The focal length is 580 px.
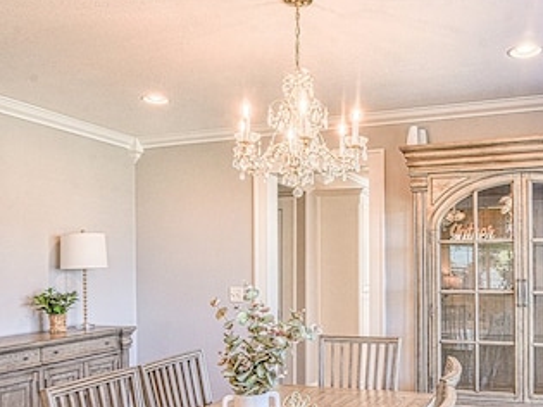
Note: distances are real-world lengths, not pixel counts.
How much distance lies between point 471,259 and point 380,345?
948mm

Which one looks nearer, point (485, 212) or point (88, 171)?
point (485, 212)

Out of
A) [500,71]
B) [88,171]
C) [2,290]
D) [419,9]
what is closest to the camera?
[419,9]

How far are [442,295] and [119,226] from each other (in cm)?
276

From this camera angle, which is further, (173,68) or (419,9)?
(173,68)

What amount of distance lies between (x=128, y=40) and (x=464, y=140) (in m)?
2.16

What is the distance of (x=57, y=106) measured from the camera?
166 inches

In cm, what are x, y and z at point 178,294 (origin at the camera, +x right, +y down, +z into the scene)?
(-77, 77, 488)

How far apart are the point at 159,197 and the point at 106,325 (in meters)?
1.14

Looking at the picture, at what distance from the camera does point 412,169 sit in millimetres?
3721

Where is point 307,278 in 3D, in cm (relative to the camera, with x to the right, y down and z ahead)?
(37, 76, 573)

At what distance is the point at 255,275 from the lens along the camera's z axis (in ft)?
15.1

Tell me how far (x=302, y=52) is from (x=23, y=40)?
1352 millimetres

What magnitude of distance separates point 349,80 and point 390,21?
864 millimetres

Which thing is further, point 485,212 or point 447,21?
point 485,212

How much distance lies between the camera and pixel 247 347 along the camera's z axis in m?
1.97

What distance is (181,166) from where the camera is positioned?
497 centimetres

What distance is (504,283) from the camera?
3461 millimetres

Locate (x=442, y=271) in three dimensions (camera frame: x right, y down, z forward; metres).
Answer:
(1.11, 0.44, 3.62)

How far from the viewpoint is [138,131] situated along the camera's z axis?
4.93 m

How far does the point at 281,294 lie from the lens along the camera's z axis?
5.78 m

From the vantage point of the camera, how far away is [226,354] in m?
1.98

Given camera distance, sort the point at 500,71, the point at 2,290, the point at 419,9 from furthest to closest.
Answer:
the point at 2,290, the point at 500,71, the point at 419,9
